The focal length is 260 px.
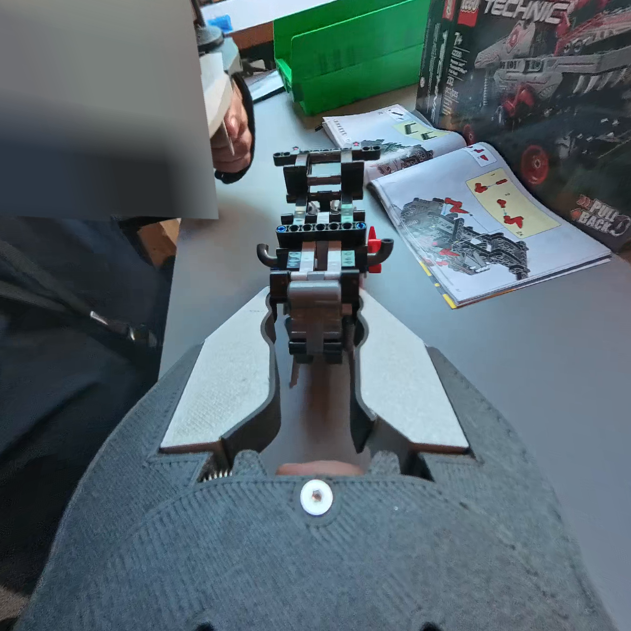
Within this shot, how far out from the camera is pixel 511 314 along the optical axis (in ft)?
0.631

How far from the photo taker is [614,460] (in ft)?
0.447

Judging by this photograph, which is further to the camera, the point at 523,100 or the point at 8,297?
the point at 523,100

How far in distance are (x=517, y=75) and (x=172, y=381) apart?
1.147ft

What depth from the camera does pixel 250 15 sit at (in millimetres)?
727

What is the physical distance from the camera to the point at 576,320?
18.1 cm

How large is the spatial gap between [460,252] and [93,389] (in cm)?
34.4

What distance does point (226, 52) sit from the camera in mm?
224

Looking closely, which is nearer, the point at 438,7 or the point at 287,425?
the point at 287,425

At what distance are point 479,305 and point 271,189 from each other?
0.935 feet

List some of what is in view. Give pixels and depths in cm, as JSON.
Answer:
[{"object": "black Lego chassis", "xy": [321, 232], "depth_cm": 15.7}, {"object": "open instruction booklet", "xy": [478, 218], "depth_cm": 25.0}, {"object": "green bin", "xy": [341, 58], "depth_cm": 40.7}, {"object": "grey table", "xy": [526, 368], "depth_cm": 16.9}]

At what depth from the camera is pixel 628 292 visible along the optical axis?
0.607ft

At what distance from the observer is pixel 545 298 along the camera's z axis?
0.194 m

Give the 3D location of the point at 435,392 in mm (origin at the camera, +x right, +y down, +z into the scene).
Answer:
(35, 22, 76)

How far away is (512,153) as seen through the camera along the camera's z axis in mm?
259

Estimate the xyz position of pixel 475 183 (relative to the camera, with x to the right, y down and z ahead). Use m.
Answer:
(0.161, -0.133, 0.267)

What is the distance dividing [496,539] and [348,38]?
0.564 meters

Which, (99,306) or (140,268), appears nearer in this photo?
(99,306)
